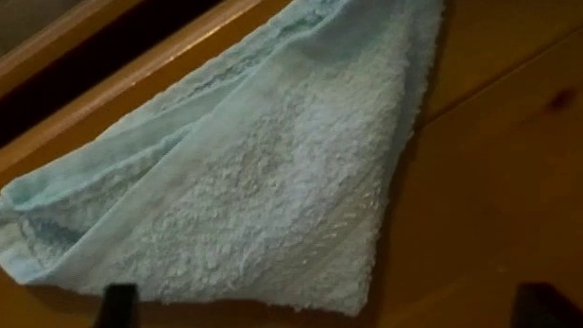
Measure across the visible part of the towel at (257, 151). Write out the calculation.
True size ≈ 13.1 cm
Opposite edges: (200, 67), (362, 306)
Apparent size = √((362 - 200)² + (306 - 67)²) = 289 px
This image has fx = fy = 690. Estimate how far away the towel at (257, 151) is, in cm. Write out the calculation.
Depth = focal length · true size / apparent size = 690 · 13.1 / 289 = 31.3 cm
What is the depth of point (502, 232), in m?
0.319
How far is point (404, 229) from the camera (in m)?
0.314
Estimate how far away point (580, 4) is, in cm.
29.2
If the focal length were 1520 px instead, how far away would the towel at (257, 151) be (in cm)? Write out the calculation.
Depth = focal length · true size / apparent size = 1520 · 13.1 / 289 = 68.9 cm
